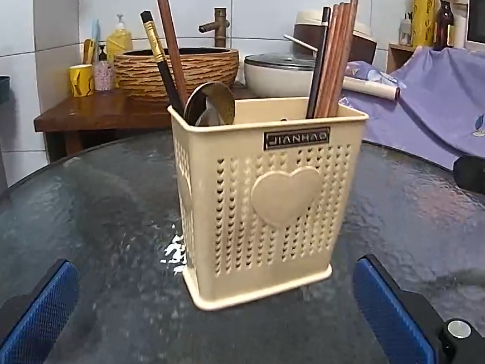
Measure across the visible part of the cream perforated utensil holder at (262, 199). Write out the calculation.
Actual size ≈ 16.8 cm
Opposite edges: (267, 98), (283, 289)
Size in the image = √((283 - 267)² + (289 - 98)²) = 192 px
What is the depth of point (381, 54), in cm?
130.9
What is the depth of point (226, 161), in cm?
21.5
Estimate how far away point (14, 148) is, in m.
0.932
